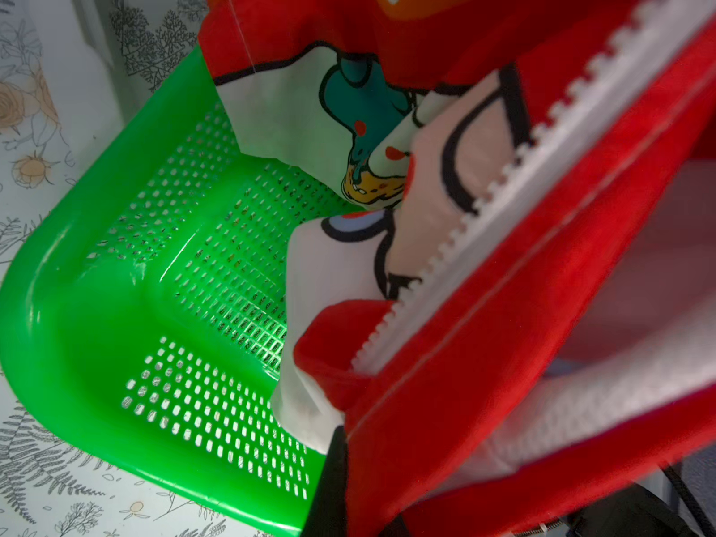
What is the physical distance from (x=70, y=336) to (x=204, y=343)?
0.10 metres

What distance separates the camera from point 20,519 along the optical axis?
21.2 centimetres

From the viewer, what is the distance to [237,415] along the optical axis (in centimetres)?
21.3

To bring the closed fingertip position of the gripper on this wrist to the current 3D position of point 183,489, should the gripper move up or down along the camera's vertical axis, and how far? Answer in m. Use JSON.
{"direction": "down", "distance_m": 0.059}

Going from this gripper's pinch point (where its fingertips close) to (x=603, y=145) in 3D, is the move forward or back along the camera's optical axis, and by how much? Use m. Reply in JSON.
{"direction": "back", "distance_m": 0.044}

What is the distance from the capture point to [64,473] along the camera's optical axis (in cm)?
21.9

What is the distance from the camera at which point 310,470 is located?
0.22 metres

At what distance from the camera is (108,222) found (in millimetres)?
139

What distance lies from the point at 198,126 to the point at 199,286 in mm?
124

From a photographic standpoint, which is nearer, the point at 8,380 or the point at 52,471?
the point at 8,380

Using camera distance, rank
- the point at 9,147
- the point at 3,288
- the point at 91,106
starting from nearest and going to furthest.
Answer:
1. the point at 3,288
2. the point at 91,106
3. the point at 9,147

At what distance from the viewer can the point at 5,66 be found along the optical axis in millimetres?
182

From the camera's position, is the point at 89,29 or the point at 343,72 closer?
the point at 343,72

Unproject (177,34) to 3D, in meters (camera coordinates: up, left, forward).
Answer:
(0.158, 0.130, 0.212)

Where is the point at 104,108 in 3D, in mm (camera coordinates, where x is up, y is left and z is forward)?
(86, 145, 168)

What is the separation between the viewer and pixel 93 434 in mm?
139

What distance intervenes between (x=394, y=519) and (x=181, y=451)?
0.15m

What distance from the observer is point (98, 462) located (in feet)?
0.74

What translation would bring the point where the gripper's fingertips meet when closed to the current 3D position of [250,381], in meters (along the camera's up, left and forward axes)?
(-0.039, 0.087, 0.155)

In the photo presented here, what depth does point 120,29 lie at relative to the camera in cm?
20.0

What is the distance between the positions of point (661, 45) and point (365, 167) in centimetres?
13.2

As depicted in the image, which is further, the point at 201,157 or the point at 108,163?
the point at 201,157

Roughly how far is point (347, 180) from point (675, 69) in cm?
15.0

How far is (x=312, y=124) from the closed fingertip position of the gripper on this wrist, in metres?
0.14

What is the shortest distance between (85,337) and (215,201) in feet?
0.38

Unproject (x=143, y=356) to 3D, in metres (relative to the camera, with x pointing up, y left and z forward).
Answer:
(-0.053, 0.137, 0.189)

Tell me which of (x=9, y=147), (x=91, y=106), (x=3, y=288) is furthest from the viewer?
(x=9, y=147)
